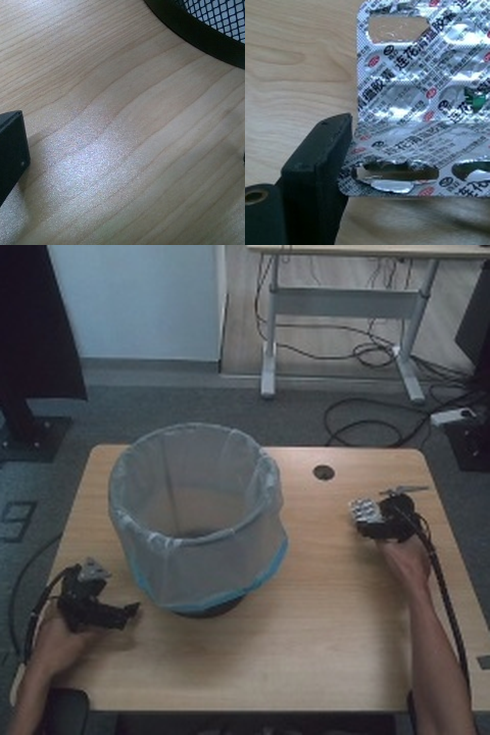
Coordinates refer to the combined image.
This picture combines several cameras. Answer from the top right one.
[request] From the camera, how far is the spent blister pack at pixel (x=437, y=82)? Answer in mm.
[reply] 94
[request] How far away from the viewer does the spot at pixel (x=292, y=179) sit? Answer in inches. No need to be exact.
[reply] 3
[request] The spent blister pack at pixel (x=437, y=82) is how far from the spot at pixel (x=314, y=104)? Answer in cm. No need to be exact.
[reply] 6
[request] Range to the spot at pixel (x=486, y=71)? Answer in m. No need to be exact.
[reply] 0.09
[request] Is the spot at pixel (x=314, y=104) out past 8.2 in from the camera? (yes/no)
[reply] no
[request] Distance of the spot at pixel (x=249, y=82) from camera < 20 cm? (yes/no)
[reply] yes
